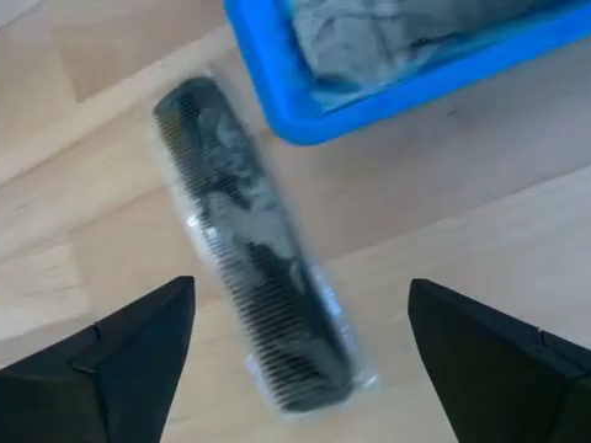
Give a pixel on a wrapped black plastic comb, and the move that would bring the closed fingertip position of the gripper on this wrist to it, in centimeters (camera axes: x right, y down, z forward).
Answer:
(250,251), offset (-1.8, -0.9, 3.4)

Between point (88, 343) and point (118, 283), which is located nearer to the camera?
point (88, 343)

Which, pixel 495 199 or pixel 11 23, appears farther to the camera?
pixel 11 23

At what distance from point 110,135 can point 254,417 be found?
0.399 feet

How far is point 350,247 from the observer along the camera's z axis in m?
0.139

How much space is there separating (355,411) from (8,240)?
15.7cm

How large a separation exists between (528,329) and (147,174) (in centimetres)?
13.0

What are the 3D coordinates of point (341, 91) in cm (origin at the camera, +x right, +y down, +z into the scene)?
(1.3, -3.7, 11.4)

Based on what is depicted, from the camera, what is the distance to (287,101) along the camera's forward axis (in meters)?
0.084

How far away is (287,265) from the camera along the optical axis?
142mm

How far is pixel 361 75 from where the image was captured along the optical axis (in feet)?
0.381

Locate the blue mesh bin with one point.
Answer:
[406, 74]

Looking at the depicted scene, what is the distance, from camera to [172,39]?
14.7 centimetres

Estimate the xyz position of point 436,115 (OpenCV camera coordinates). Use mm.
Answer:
(45, -35, 134)

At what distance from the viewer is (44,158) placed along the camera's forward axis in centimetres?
15.7

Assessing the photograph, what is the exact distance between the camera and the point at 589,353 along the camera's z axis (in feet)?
0.227

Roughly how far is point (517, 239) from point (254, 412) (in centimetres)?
10.8

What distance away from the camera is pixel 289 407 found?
143 millimetres

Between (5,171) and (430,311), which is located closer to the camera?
(430,311)
